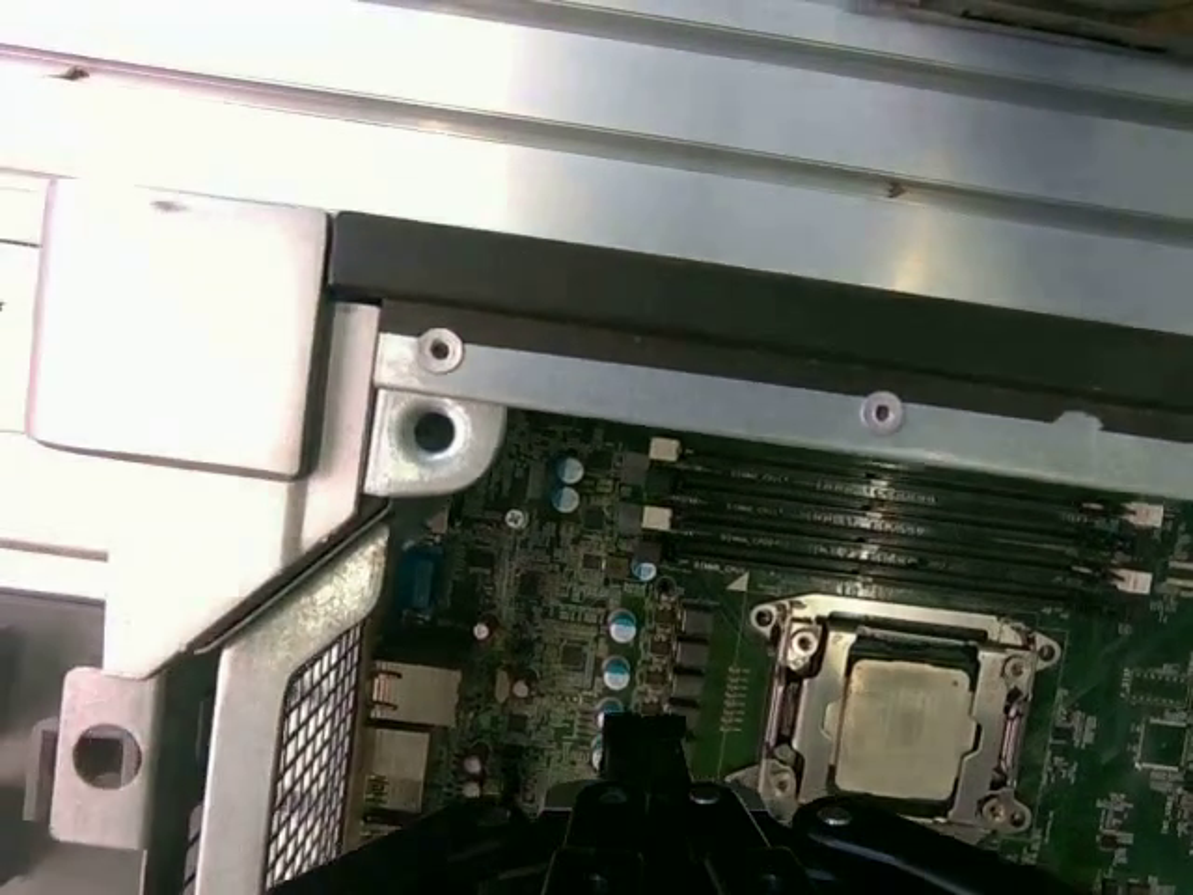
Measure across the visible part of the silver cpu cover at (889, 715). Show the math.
Actual size ~ 8.2 cm
Edges: (770, 701), (1022, 731)
Apparent size = sqrt((1022 - 770)**2 + (731 - 701)**2) = 254 px
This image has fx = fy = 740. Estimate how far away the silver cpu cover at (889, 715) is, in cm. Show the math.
Distance from the camera = focal length * actual size / apparent size = 740 * 8.2 / 254 = 23.9 cm
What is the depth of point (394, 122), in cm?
24.7
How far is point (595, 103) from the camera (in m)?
0.248
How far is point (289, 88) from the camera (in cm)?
24.3
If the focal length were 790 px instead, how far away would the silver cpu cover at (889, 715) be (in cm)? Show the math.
Distance from the camera = focal length * actual size / apparent size = 790 * 8.2 / 254 = 25.5 cm
